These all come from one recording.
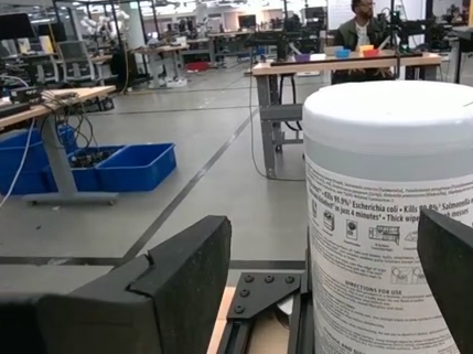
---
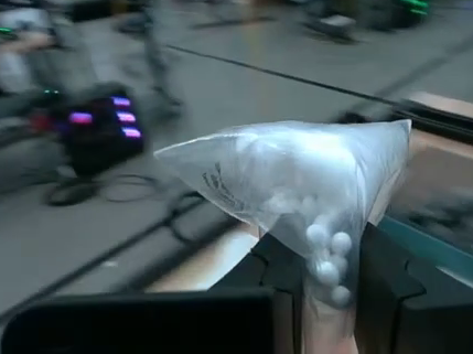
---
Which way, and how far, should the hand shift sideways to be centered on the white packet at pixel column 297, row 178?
0.008 meters to the left
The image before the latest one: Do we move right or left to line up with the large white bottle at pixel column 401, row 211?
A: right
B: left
A
